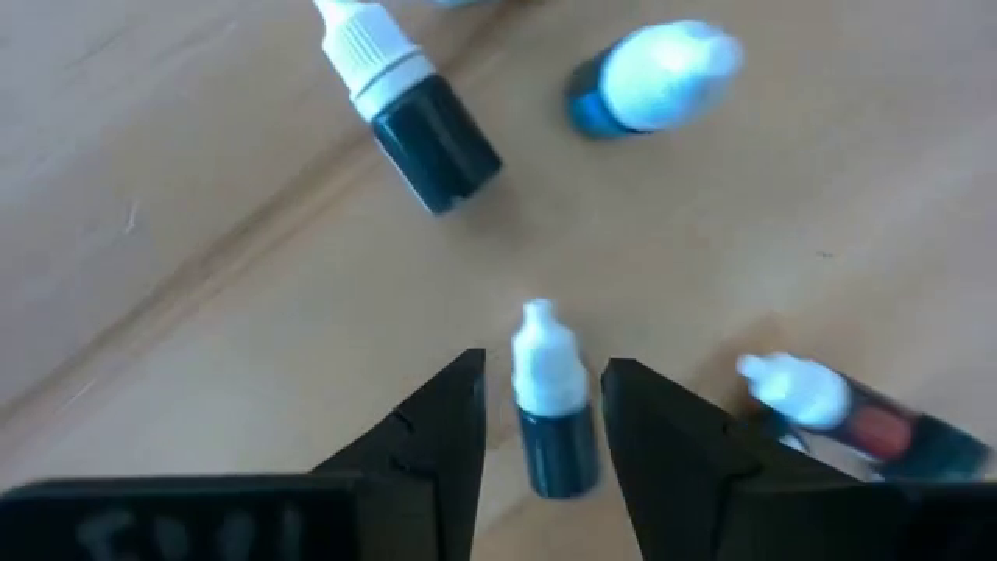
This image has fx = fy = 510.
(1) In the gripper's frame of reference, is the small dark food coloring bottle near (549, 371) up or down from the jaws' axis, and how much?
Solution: up 3 millimetres
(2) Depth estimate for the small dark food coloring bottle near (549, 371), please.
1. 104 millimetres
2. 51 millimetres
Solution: 1.
